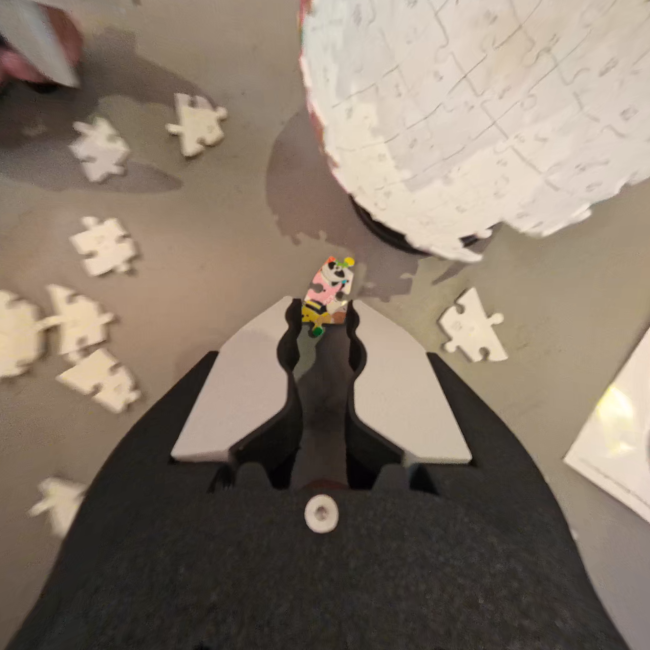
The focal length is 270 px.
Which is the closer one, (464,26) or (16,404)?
(464,26)

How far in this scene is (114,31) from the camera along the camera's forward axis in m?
0.177

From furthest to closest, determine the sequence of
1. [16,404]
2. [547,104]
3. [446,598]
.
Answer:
[16,404] → [547,104] → [446,598]

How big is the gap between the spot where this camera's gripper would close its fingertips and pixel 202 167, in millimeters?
114

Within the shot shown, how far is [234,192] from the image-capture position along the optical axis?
0.162 m

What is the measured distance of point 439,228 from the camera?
0.108 meters

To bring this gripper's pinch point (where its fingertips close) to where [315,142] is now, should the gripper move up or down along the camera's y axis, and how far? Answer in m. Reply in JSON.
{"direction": "up", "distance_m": 0.100}

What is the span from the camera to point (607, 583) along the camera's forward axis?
12.9 centimetres

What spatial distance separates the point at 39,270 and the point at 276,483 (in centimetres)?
18.3

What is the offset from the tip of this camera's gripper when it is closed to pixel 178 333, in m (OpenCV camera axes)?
(-0.082, 0.015, 0.010)

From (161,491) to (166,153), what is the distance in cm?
18.8

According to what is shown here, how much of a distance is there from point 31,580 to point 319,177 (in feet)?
0.868

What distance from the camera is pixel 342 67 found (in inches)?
4.45

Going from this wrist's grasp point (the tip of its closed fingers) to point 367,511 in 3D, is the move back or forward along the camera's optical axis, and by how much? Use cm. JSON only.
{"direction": "back", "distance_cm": 9.3}

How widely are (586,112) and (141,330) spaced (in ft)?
0.778

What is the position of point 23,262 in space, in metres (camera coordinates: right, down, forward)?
(-0.178, -0.037, 0.161)

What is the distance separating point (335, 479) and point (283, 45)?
0.260 m

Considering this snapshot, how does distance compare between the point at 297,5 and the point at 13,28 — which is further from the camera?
the point at 297,5

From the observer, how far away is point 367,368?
8.6cm

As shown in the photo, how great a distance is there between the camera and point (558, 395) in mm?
141

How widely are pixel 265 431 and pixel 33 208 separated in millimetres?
212

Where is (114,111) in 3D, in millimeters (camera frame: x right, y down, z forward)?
(-131, -133, 170)

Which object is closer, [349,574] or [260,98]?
[349,574]

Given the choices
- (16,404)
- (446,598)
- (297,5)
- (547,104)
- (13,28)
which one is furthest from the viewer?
(297,5)

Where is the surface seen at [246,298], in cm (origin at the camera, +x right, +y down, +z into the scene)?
(-4.4, -1.5, 15.4)

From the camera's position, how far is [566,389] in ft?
0.463

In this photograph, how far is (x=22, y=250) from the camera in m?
0.162
